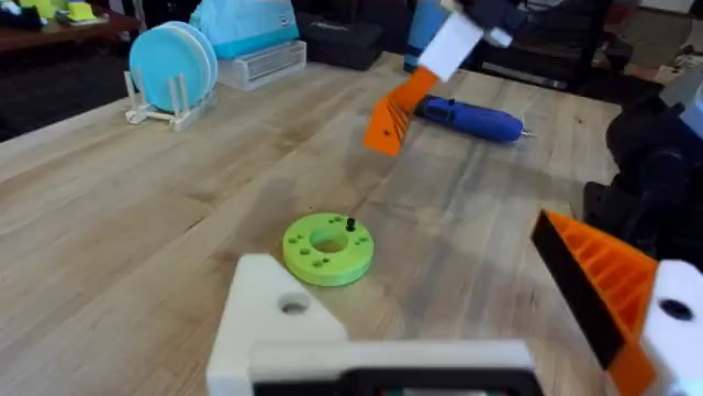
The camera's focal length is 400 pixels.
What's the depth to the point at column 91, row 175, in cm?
Approximately 47.6 cm.
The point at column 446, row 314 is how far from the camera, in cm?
Roughly 35.8 cm.
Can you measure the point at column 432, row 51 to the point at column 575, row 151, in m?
I get 0.419 m.
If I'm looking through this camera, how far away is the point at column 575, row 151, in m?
0.639 m, roughly.
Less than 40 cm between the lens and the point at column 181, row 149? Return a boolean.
false
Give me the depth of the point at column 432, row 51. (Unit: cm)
The point at column 432, row 51 sits about 34.1 cm away.
